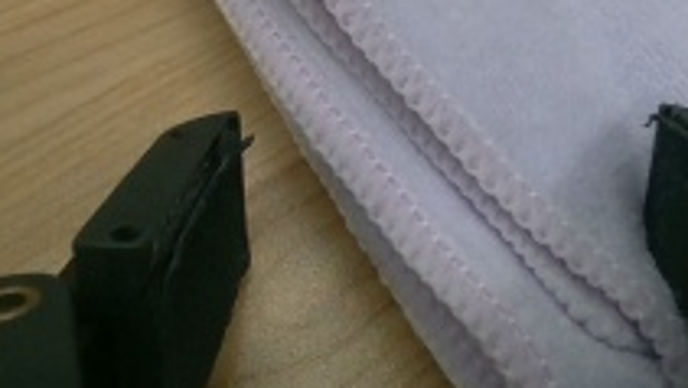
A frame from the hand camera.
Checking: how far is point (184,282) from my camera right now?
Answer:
74mm.
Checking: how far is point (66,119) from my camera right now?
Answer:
118mm.
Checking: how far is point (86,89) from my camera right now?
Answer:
120mm.
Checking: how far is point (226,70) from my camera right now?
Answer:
124mm.
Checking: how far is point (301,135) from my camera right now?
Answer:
95mm.
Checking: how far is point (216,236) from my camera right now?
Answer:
84mm.
